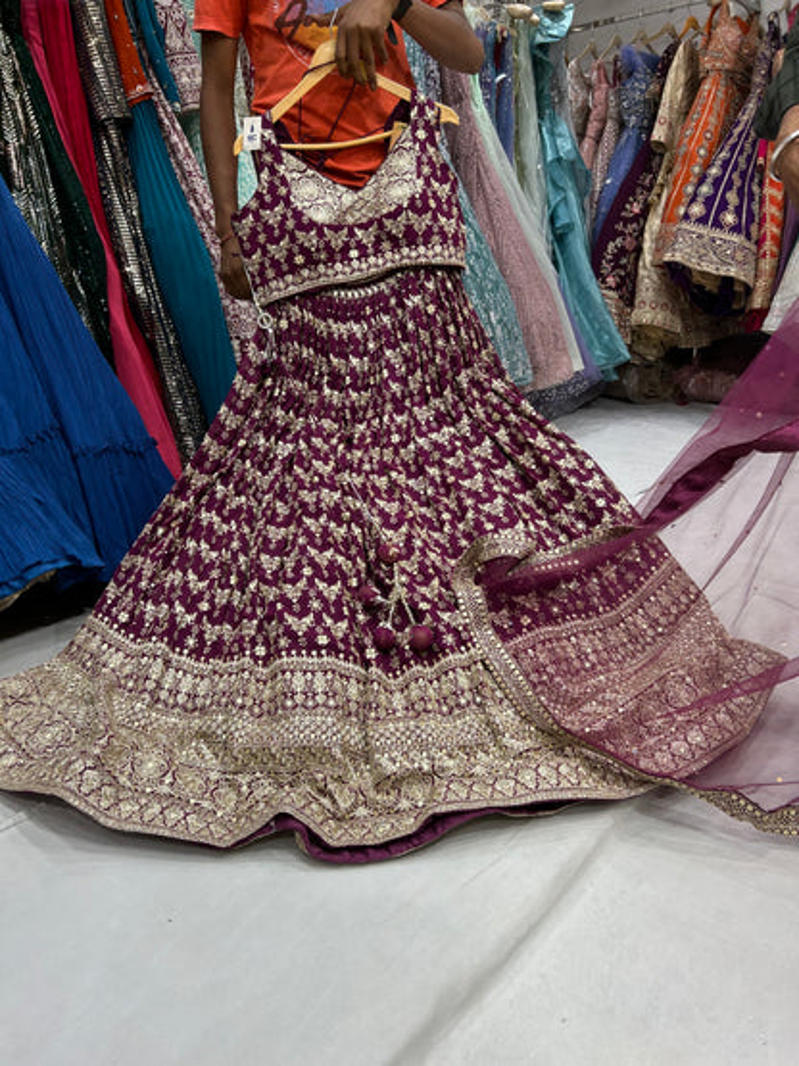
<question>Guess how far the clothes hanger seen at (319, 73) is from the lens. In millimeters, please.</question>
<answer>2772</answer>
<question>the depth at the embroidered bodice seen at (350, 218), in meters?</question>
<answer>2.81</answer>
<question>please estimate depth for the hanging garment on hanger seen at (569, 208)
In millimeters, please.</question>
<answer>4751</answer>
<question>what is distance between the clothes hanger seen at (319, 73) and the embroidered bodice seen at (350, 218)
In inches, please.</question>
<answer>11</answer>
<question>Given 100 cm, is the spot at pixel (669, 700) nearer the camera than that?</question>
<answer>No</answer>
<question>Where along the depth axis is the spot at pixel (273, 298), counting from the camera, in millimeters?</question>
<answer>2853</answer>
